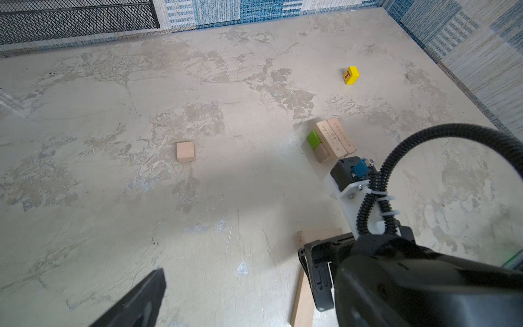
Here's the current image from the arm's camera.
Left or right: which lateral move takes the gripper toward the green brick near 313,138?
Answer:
Right.
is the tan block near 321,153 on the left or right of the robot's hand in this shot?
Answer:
Right.
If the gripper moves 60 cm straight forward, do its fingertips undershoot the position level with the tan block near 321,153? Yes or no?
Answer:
No.
